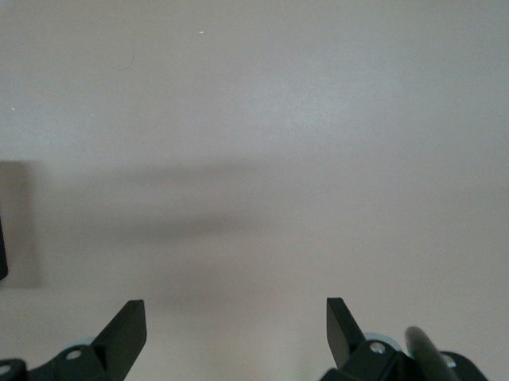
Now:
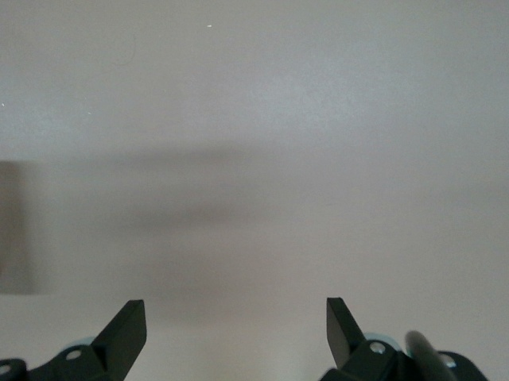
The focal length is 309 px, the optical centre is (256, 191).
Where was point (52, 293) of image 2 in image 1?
[58, 286]
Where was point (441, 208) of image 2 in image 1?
[423, 196]
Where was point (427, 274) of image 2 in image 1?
[412, 259]
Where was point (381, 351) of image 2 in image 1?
on the gripper
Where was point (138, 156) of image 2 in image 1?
[138, 154]
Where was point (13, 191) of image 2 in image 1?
[21, 189]
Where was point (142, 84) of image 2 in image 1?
[141, 87]
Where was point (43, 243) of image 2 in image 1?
[49, 238]
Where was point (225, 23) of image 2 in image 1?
[216, 30]
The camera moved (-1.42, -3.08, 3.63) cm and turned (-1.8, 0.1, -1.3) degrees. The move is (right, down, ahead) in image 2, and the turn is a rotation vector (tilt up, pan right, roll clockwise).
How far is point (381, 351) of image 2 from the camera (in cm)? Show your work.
Same point in image 1: it moves with the camera, so can't triangulate
Estimated depth ≈ 10.1 cm
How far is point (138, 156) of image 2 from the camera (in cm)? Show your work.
Same point in image 1: (138, 154)
Lens distortion: small
Corrected for the turn = (138, 154) rotated by (1.8, -0.1, 1.3) degrees = (138, 141)
Shift in y = 141 - 156 = -15 px
Pixels from centre = 141 - 191 = -50 px
Depth = (focal length · move down - pixels from centre · move ahead) / shift = (309 · (-3.08) - (-50) · 3.63) / (-15) = (-951.72 - (-181.5)) / (-15) = -770.22 / (-15) = 51.3 cm
